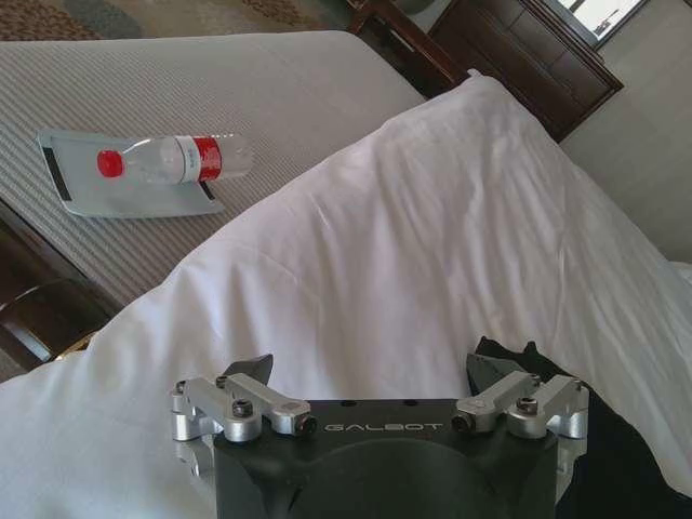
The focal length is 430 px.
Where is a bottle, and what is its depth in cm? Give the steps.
Location: (178, 159)
Opposite edges: (97, 162), (252, 157)
Size in the image = sqrt((252 - 97)**2 + (162 - 157)**2) = 155 px
Real size ~ 20.9 cm
Depth = focal length * real size / size in the image = 430 * 20.9 / 155 = 58.0 cm
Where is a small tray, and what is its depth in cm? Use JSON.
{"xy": [88, 194], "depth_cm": 49.8}
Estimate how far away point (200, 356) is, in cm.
26.7
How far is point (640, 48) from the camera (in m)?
2.74
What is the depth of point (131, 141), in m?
0.60
